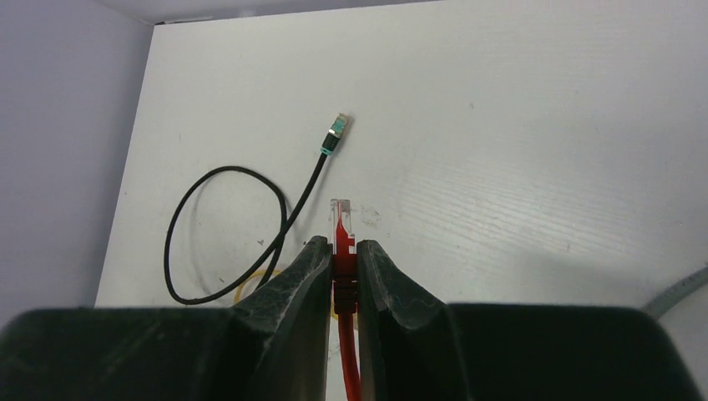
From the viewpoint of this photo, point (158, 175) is 62.0cm away.
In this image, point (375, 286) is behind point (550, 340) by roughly 6.1cm.
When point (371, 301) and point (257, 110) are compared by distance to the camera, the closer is point (371, 301).
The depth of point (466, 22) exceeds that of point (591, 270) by 7.3cm.
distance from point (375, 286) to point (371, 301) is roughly 0.8cm
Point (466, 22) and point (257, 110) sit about 27.6cm from each other.
